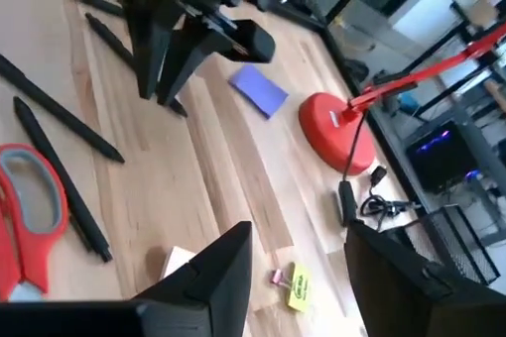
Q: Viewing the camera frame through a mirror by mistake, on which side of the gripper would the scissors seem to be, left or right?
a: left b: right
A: b
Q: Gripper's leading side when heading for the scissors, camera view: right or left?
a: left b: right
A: a
